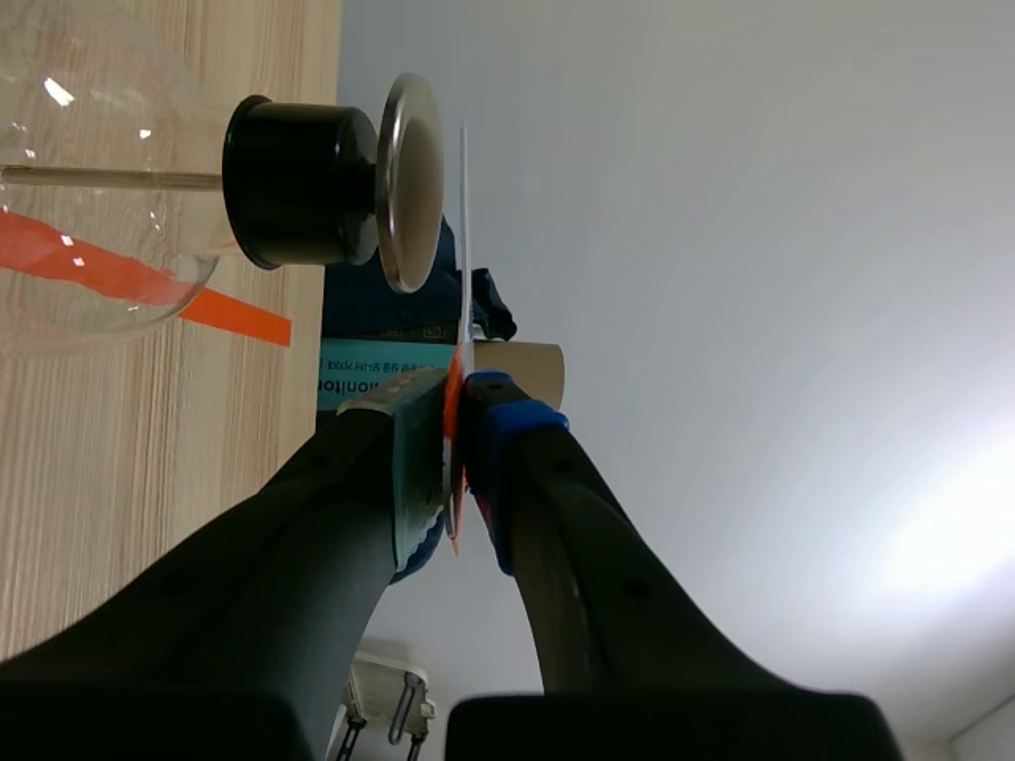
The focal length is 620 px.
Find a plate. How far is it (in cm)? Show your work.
Position in the image: (408, 181)
Edge pixels: (409, 73), (409, 292)
Size in the image = 292 - 73 = 219 px
True size ~ 4.7 cm
Distance from the camera = focal length * true size / size in the image = 620 * 4.7 / 219 = 13.3 cm
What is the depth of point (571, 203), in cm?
96.8
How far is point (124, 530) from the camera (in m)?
0.275
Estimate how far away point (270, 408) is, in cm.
41.9
